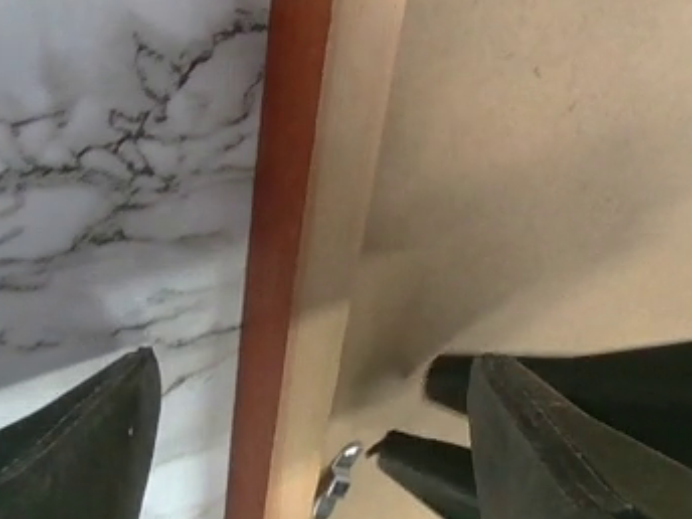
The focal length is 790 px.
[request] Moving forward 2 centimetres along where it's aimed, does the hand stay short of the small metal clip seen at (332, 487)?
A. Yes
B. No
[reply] B.
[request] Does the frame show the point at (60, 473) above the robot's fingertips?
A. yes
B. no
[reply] B.
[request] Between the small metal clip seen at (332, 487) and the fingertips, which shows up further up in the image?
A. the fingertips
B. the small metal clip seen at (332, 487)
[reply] A.
